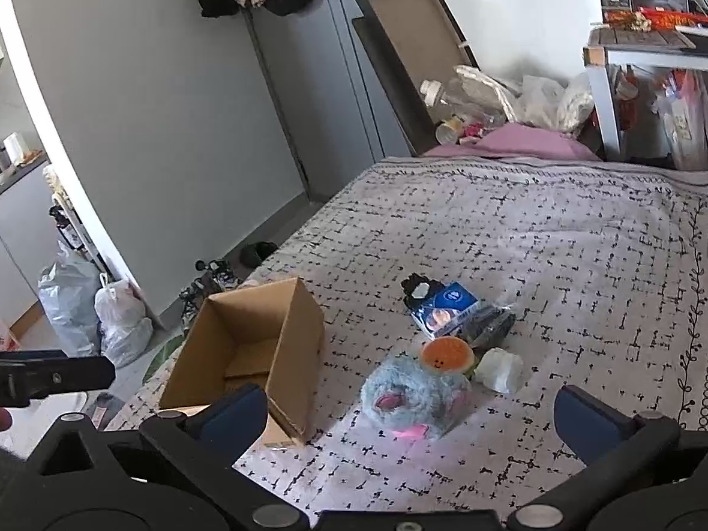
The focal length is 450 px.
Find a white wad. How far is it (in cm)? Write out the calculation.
Location: (500, 368)
Opposite edges: (492, 391), (509, 352)
Size in the image = √((509 - 492)² + (391 - 352)²) = 43 px
Actual size ≈ 4.3 cm
Depth = focal length · actual size / size in the image = 450 · 4.3 / 43 = 45.0 cm
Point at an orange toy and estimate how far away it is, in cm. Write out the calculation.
Location: (446, 355)
Opposite edges: (419, 354), (475, 355)
Size in the image = √((475 - 419)² + (355 - 354)²) = 56 px
Actual size ≈ 6.1 cm
Depth = focal length · actual size / size in the image = 450 · 6.1 / 56 = 49.0 cm
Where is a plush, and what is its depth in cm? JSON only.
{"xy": [414, 400], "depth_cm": 40.0}
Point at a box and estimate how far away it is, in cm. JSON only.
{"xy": [252, 352], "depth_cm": 60.6}
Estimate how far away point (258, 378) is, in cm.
56.1
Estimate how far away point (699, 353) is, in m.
0.41
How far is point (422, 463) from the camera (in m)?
0.41
